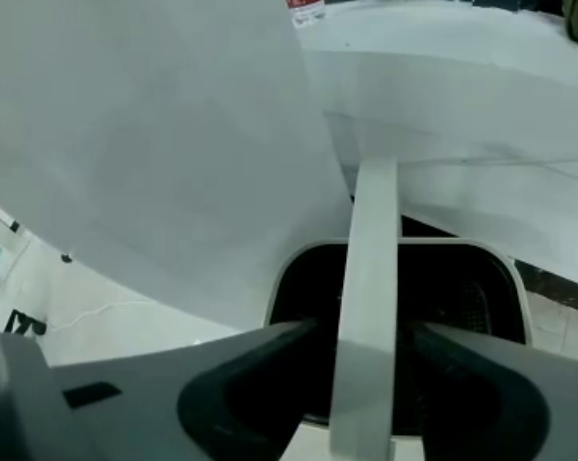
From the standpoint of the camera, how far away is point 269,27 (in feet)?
0.588

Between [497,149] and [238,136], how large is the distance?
0.266 m

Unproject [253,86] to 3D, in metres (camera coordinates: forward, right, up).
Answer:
(0.202, -0.039, 0.128)

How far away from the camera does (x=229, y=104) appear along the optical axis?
199 millimetres

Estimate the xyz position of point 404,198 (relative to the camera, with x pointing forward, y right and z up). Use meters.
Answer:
(0.360, 0.188, 0.051)

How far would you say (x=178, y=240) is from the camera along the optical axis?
0.742 feet

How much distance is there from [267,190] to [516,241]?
35.3cm

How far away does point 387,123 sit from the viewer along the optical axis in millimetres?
264

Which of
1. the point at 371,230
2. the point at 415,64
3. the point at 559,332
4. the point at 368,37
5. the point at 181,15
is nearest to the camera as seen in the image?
the point at 371,230

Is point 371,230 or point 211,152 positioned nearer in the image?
point 371,230

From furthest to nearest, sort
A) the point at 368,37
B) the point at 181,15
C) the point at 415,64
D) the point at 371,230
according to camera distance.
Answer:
the point at 368,37, the point at 415,64, the point at 181,15, the point at 371,230

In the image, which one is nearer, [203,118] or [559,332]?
[203,118]

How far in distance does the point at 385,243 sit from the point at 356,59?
0.233 meters

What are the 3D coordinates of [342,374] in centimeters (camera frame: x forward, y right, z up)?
(8.5, 1.8, -5.5)

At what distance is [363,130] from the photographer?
302mm

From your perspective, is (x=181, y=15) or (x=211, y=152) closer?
(x=181, y=15)

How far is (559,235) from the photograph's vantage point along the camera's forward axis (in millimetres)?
183

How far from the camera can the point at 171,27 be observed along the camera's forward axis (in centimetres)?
14.2

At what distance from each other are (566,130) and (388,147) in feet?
0.706

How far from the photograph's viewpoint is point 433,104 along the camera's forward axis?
0.652 feet

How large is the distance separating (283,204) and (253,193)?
0.045 meters

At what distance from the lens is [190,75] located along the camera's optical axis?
6.66 inches

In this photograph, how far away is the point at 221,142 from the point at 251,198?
2.65 inches
